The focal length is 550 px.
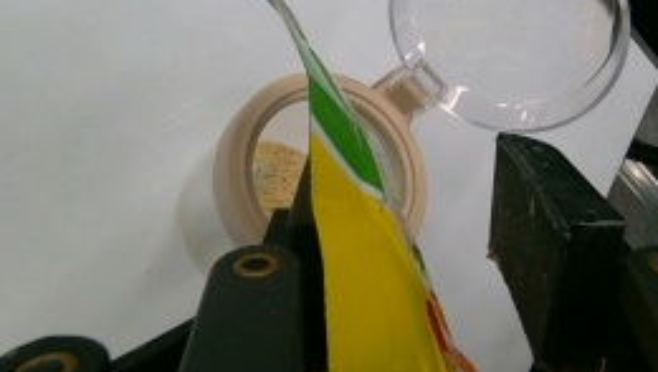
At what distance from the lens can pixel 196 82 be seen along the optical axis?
28.1 centimetres

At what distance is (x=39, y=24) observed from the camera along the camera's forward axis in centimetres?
25.8

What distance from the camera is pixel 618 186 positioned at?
1.34 m

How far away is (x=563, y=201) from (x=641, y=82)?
1.367ft

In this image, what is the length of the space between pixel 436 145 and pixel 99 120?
0.608ft

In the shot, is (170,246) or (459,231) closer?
(170,246)

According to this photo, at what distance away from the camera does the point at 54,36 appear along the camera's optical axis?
0.851ft

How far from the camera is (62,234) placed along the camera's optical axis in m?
0.24

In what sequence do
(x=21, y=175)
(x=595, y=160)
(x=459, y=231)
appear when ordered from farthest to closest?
(x=595, y=160)
(x=459, y=231)
(x=21, y=175)

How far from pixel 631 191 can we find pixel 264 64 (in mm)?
1326

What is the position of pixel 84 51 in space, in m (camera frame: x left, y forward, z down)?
(0.113, 0.263, -0.063)

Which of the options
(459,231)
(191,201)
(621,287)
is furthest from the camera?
(459,231)

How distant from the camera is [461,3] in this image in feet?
0.60

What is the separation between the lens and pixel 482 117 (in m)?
0.20

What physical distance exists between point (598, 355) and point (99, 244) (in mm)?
220

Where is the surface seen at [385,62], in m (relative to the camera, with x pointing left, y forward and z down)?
(-0.035, 0.331, -0.075)

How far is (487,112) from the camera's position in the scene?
19.6cm

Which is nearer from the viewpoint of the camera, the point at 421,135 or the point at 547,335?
the point at 547,335

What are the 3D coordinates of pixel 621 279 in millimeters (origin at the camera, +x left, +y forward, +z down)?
(-41, 74, 13)

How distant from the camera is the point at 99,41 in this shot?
0.27 metres

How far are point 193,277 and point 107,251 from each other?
3.9 centimetres

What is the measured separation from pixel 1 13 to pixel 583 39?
243 millimetres

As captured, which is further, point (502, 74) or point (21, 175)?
point (21, 175)
